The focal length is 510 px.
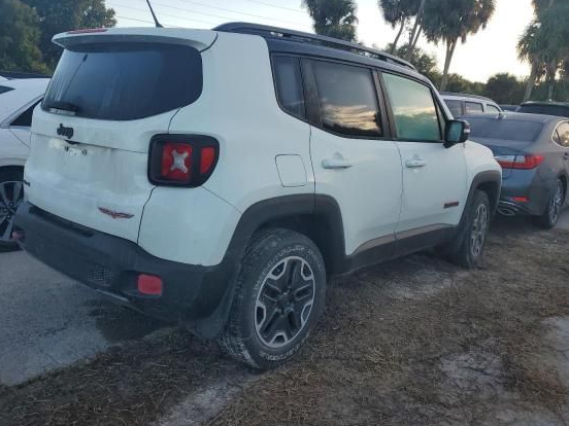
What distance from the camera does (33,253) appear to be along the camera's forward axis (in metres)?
2.98

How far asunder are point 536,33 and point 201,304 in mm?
34042

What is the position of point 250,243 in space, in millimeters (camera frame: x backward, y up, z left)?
(-2729, -163, 180)

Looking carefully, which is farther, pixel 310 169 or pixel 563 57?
pixel 563 57

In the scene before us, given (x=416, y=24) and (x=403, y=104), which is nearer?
(x=403, y=104)

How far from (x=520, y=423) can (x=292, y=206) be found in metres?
1.61

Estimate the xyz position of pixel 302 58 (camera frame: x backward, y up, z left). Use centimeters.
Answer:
(-298, 92, -11)

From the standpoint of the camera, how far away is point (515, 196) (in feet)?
20.4

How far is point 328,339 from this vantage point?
11.0 ft

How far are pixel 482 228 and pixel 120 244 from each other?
152 inches

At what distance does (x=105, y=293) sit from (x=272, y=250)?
88cm

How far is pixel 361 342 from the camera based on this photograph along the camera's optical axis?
3.34m

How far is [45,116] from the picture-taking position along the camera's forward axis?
3018mm

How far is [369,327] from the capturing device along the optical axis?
3573mm

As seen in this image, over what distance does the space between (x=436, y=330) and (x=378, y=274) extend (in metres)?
1.18

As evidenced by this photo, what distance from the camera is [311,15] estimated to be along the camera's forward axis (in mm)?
47449

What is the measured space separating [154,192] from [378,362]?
5.58 feet

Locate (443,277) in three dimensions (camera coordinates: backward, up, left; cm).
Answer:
(-474, -61, -150)

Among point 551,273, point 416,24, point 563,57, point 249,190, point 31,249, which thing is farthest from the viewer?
point 416,24

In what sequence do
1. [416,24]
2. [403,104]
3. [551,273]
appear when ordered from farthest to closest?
[416,24]
[551,273]
[403,104]

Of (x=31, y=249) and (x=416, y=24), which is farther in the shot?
(x=416, y=24)

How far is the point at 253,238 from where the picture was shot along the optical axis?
108 inches

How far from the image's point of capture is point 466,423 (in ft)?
8.33
